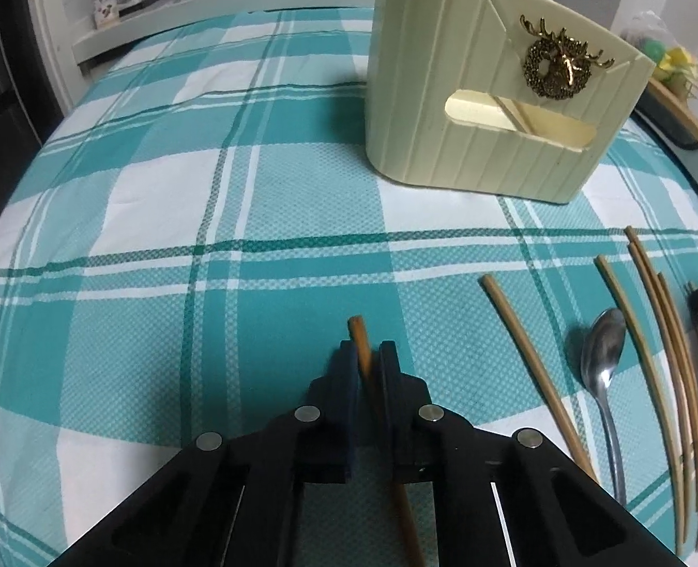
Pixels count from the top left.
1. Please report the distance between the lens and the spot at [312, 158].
About 18.4 cm.
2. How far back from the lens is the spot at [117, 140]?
Looks like 19.8 cm.
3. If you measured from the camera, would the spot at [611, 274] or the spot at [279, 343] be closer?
The spot at [279, 343] is nearer the lens.
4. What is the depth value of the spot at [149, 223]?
15.5 cm, roughly.
